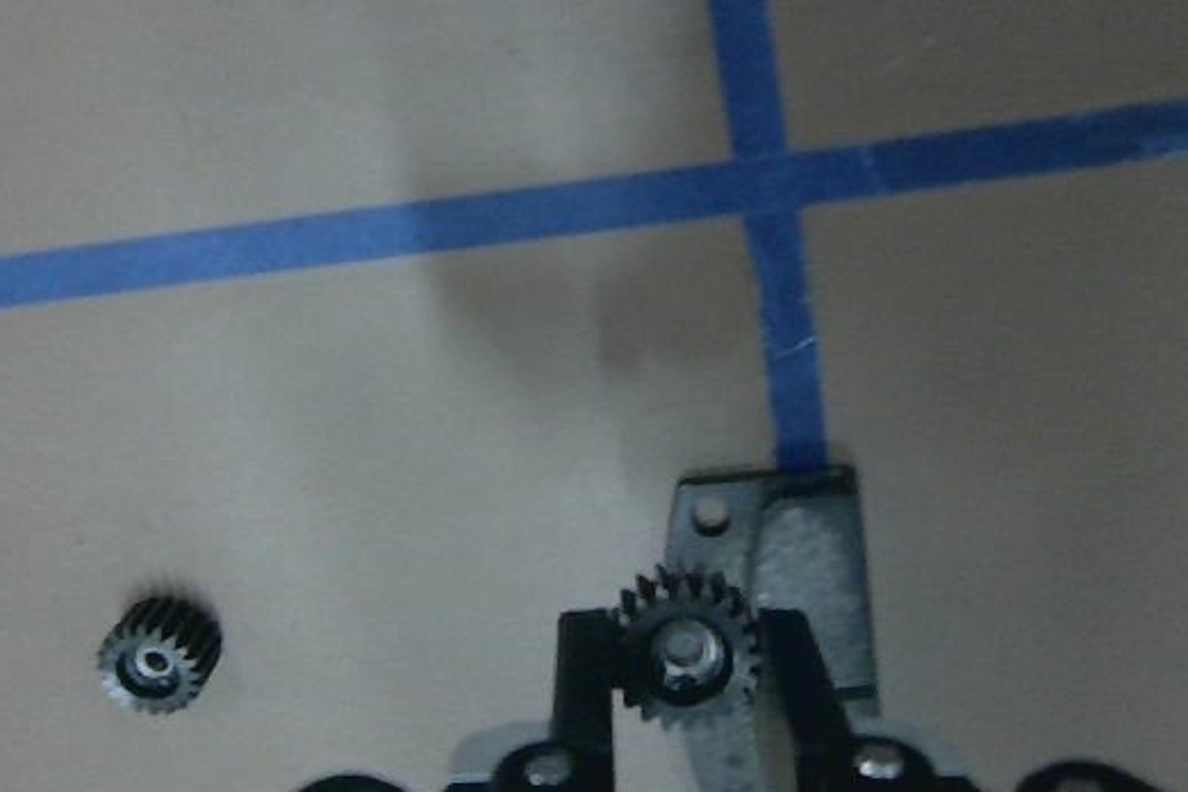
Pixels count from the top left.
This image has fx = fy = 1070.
Do you know how wide the small black bearing gear @ (x=162, y=652) is, in mm? Answer in JSON.
Answer:
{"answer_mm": 21}
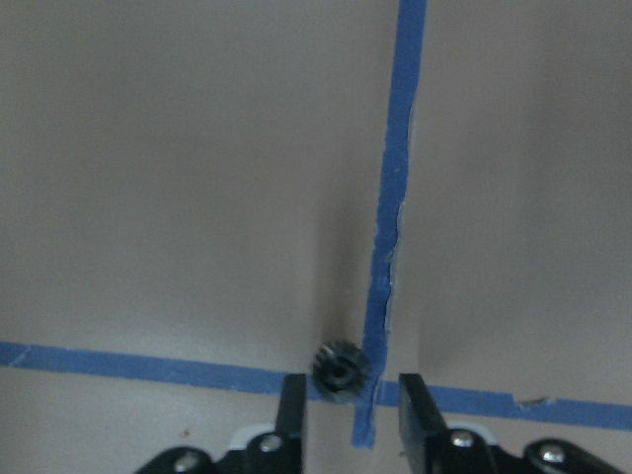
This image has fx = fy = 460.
Do you know how wide the small dark bearing gear is, in mm? Answer in JSON.
Answer:
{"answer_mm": 21}
